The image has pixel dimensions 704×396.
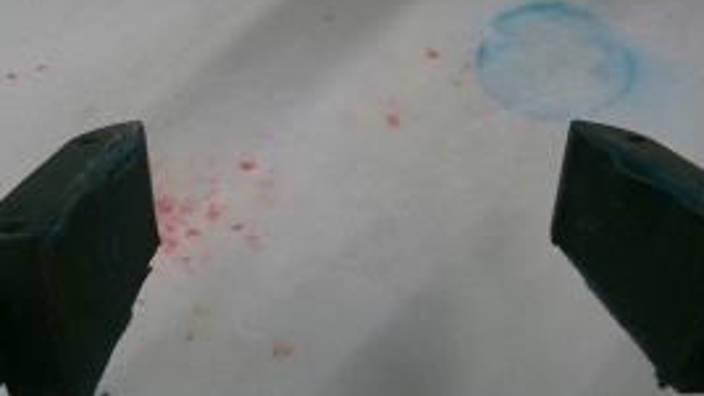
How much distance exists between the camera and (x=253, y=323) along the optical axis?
0.145 meters

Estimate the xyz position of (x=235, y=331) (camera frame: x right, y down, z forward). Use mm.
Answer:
(-30, 34, 145)

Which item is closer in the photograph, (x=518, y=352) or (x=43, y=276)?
(x=43, y=276)

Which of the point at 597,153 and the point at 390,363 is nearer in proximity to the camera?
the point at 597,153

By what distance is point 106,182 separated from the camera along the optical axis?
87 millimetres

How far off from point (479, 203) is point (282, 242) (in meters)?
0.054

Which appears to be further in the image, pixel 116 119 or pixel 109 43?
pixel 109 43

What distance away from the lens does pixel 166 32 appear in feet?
0.689

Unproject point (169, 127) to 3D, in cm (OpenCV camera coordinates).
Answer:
(-6.0, -2.3, 18.5)

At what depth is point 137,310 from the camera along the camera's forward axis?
0.151m

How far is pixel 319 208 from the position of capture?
0.161 meters

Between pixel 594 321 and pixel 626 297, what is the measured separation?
1.80 inches

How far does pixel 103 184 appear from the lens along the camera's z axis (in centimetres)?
8.6

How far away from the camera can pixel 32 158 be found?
0.612ft

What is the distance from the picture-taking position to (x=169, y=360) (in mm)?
143

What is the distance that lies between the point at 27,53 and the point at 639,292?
8.85 inches

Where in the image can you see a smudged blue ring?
(560, 59)

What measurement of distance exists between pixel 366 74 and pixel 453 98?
1.16 inches
